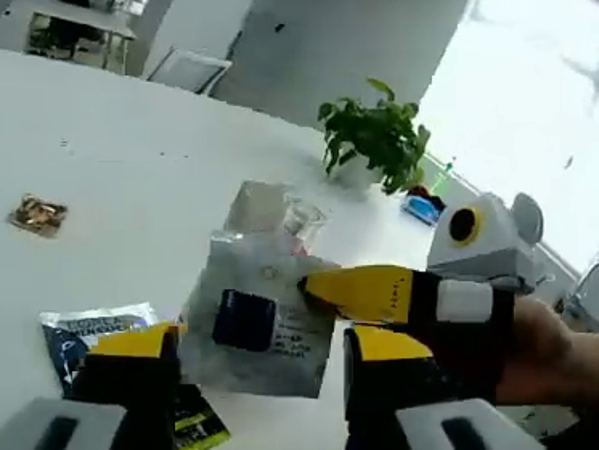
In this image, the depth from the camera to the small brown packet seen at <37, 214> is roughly 316 millimetres.
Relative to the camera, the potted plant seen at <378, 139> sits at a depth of 946 millimetres.
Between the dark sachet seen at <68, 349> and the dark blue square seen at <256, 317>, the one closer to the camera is the dark blue square.
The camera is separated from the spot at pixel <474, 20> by 2044 millimetres.
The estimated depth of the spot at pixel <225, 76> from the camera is 3653 millimetres.
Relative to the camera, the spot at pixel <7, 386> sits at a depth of 163 millimetres.
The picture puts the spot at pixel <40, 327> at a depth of 224 millimetres.
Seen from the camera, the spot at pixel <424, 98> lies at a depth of 2402 millimetres.
